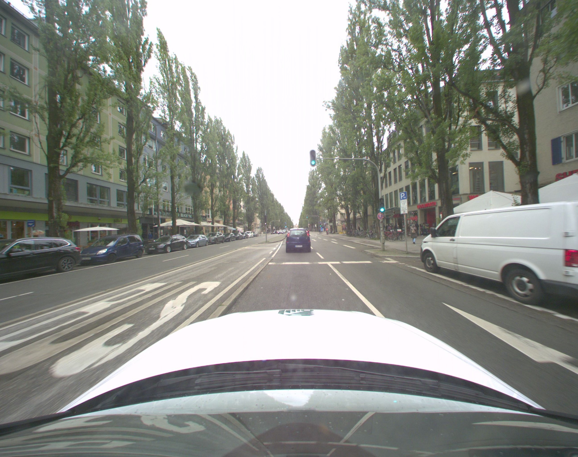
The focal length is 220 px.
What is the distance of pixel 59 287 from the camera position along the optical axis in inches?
270

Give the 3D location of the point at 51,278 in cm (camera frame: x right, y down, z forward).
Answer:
(-989, 206, 885)

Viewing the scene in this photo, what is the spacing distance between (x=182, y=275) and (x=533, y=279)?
8.85 m

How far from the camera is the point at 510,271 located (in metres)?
4.52

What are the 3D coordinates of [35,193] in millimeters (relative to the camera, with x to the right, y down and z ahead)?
(-21756, -2843, 18255)

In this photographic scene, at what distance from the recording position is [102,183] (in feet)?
80.6

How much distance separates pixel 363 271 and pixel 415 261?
3.75 m

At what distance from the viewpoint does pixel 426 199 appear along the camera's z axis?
89.8 feet

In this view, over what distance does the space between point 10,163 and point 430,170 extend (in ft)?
102

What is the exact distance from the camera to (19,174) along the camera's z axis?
734 inches

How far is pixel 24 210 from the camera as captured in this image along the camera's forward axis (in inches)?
687

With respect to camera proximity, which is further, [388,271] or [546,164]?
[546,164]

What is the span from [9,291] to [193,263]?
209 inches

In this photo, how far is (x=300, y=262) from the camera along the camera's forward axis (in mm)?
9693

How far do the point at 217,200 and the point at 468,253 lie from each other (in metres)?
48.5

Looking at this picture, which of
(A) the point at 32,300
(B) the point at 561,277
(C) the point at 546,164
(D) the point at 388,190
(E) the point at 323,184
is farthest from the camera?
(E) the point at 323,184

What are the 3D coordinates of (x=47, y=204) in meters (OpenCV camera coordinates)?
(-20.10, -1.85, 17.68)

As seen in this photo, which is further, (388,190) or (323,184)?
(323,184)

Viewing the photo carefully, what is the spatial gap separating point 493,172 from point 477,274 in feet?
83.4

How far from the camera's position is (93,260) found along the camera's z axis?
40.2ft

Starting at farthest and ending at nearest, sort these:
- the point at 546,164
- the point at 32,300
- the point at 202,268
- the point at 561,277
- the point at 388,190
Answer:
1. the point at 388,190
2. the point at 546,164
3. the point at 202,268
4. the point at 32,300
5. the point at 561,277

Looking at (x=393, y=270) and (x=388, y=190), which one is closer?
(x=393, y=270)

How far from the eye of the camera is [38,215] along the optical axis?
1834cm
